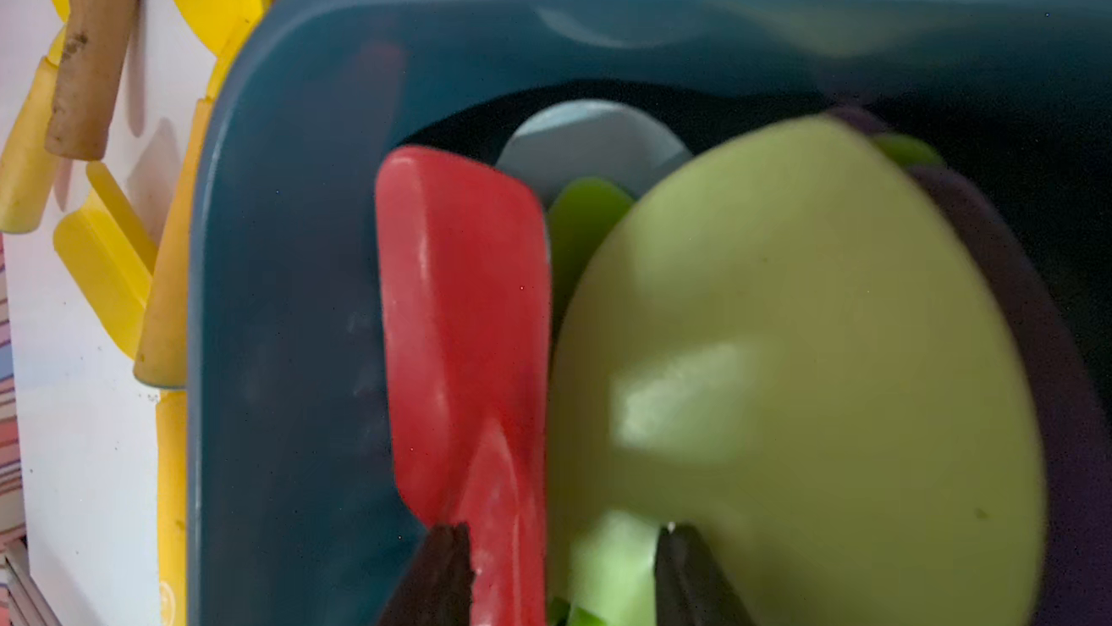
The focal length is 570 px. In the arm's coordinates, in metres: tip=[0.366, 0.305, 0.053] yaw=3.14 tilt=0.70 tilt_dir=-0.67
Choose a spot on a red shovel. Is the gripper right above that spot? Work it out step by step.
Red shovel: at (457, 218)
Where the gripper would land: (591, 547)
Error right in the picture: about -0.025 m
Error up in the picture: about 0.053 m
Picture right, in the arm's axes = (cos(yaw), sin(yaw)) = (cos(3.14), sin(3.14)) = (-1.000, 0.002)
Picture up, in the arm's axes = (-sin(yaw), cos(yaw)) = (-0.002, -1.000)
Move = error right * picture right + error up * picture up = -0.025 * (-1.000, 0.002) + 0.053 * (-0.002, -1.000) = (0.025, -0.053) m
New position = tip + move = (0.366, 0.305) + (0.025, -0.053) = (0.391, 0.252) m
Distance to move = sqrt(0.025^2 + (-0.053)^2) = 0.059 m
Lined up (within 0.02 m)? 0.059 >= 0.02, so no
